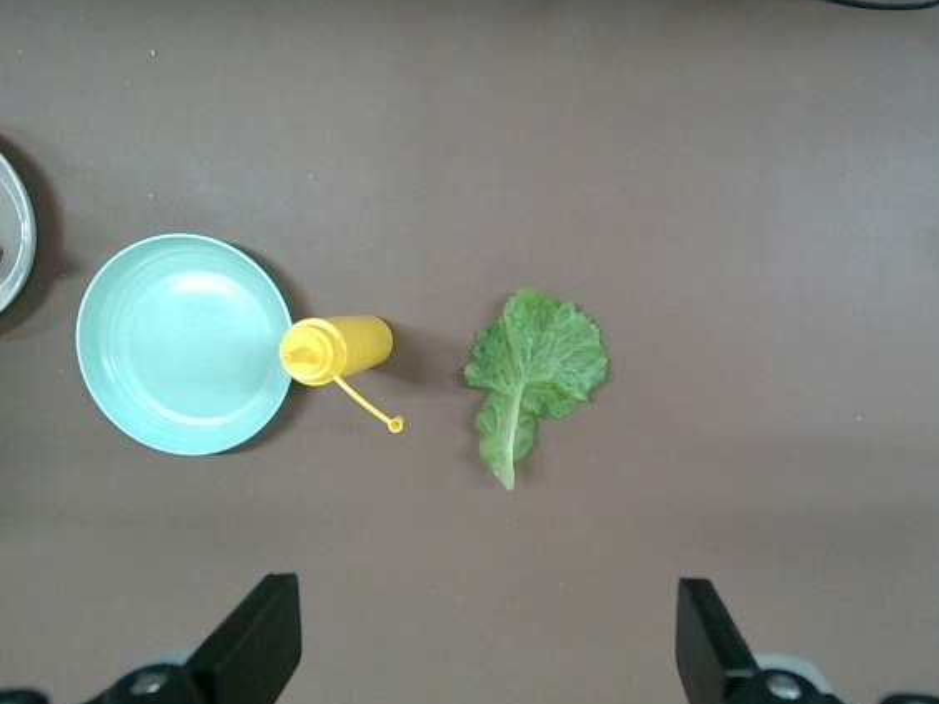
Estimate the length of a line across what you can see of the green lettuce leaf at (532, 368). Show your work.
Actual size ≈ 14.0 cm
Edges: (478, 431), (580, 313)
Apparent size = √((580 - 478)² + (431 - 313)²) = 156 px
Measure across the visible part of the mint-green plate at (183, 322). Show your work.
Actual size ≈ 19.7 cm
Edges: (183, 235), (183, 453)
Apparent size = 453 - 235 = 218 px
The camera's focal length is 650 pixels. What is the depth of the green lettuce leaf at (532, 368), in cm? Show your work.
Distance = focal length · actual size / apparent size = 650 · 14.0 / 156 = 58.3 cm
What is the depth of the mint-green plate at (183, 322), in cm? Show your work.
Distance = focal length · actual size / apparent size = 650 · 19.7 / 218 = 58.7 cm
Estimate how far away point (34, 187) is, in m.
0.59
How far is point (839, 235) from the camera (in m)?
0.57
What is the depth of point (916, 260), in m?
0.57
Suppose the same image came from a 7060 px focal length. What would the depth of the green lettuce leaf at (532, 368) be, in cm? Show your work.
Distance = focal length · actual size / apparent size = 7060 · 14.0 / 156 = 633.6 cm
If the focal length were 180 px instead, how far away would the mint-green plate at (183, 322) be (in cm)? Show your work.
Distance = focal length · actual size / apparent size = 180 · 19.7 / 218 = 16.3 cm
